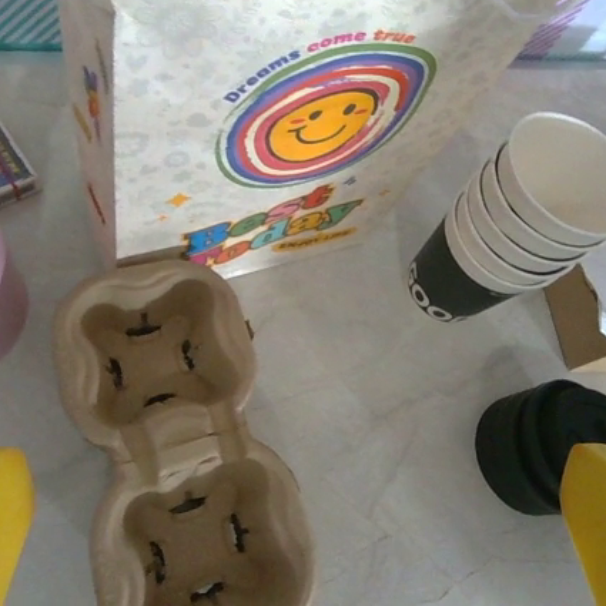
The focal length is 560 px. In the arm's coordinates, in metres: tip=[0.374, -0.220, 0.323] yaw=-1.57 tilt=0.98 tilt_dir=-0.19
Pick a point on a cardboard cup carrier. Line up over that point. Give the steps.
Cardboard cup carrier: at (187, 464)
Where the gripper would land: (165, 543)
Gap right in the picture ≈ 0.005 m
Gap up in the picture ≈ 0.037 m
Picture right, in the arm's axes = (cos(yaw), sin(yaw)) = (cos(-1.57), sin(-1.57)) = (0.001, -1.000)
Picture up, in the arm's axes = (-sin(yaw), cos(yaw)) = (1.000, 0.001)
Move = gap right × picture right + gap up × picture up = 0.005 × (0.001, -1.000) + 0.037 × (1.000, 0.001) = (0.037, -0.005) m
Target = tip + move = (0.374, -0.220) + (0.037, -0.005) = (0.411, -0.225) m
Distance to move = √(0.037² + (-0.005)²) = 0.037 m
Lined up already (within 0.02 m)? 0.037 ≥ 0.02, so no
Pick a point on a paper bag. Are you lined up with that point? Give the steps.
Paper bag: at (287, 121)
Where the gripper would land: (165, 543)
Gap right in the picture ≈ 0.027 m
Gap up in the picture ≈ 0.176 m
Picture right, in the arm's axes = (cos(yaw), sin(yaw)) = (cos(-1.57), sin(-1.57)) = (0.001, -1.000)
Picture up, in the arm's axes = (-sin(yaw), cos(yaw)) = (1.000, 0.001)
Move = gap right × picture right + gap up × picture up = 0.027 × (0.001, -1.000) + 0.176 × (1.000, 0.001) = (0.176, -0.027) m
Target = tip + move = (0.374, -0.220) + (0.176, -0.027) = (0.550, -0.247) m
Distance to move = √(0.176² + (-0.027)²) = 0.178 m
Lined up (within 0.02 m)? 0.178 ≥ 0.02, so no
